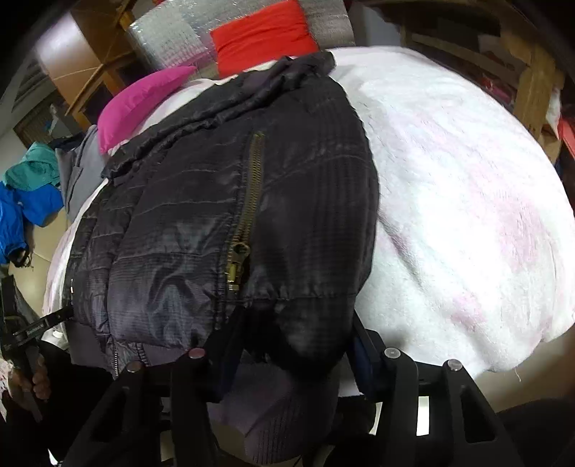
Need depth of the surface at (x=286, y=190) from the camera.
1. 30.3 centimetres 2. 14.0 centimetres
2
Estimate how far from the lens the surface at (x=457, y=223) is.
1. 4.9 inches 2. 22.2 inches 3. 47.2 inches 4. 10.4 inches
1
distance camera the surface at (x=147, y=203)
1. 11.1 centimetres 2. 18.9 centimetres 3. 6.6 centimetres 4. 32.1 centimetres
2
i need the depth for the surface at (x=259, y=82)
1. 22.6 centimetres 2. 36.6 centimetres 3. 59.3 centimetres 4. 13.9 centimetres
1
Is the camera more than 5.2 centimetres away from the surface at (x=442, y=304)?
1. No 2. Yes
2
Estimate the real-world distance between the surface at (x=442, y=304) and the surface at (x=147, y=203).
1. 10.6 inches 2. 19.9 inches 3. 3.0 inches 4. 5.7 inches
1
